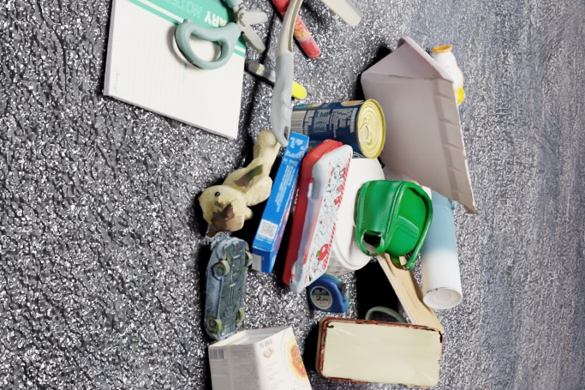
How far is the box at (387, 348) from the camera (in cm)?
109.1
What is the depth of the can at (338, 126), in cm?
102.0
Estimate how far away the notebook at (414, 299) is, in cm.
125.3
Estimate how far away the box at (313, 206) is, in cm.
99.3
